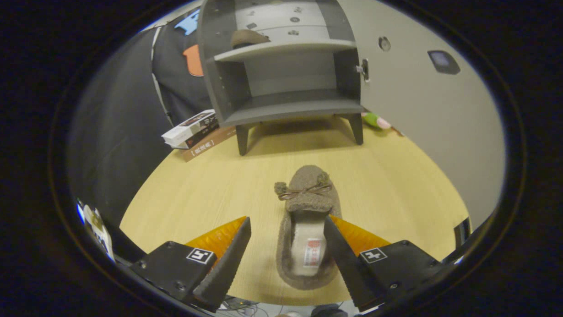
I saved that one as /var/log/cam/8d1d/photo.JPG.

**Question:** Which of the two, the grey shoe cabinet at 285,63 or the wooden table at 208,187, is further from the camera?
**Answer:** the grey shoe cabinet

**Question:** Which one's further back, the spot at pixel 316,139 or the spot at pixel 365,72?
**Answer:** the spot at pixel 316,139

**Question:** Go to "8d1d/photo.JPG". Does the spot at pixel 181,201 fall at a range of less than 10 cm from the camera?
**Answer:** nope

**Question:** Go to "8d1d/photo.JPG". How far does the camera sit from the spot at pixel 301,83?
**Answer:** 50.6 cm

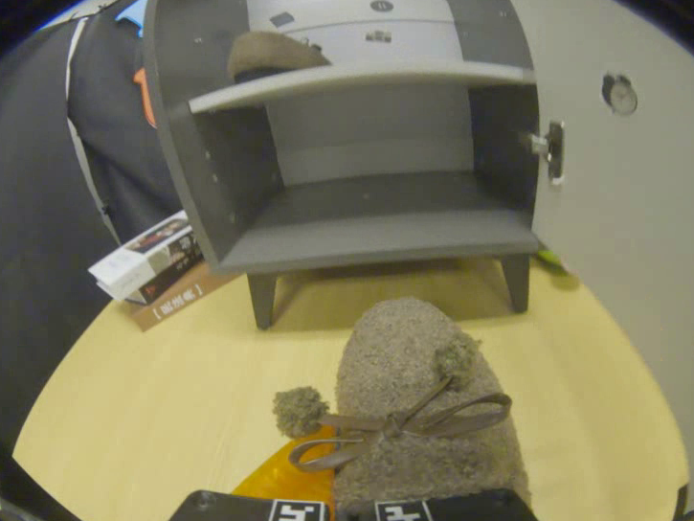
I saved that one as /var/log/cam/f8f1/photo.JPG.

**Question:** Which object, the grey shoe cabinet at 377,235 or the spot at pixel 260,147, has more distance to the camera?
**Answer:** the spot at pixel 260,147

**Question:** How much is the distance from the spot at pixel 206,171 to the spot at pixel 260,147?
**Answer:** 18.3 cm

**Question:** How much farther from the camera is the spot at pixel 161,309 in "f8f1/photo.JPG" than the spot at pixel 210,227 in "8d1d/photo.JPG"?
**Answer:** 22.2 cm

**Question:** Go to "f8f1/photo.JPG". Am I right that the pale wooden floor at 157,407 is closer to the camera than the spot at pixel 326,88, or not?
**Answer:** yep

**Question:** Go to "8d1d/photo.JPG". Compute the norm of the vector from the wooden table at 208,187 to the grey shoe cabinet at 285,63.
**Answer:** 54.8 cm

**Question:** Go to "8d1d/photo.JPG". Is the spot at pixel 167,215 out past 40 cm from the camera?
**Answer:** nope

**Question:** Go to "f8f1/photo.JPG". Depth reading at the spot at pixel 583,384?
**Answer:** 22.4 cm

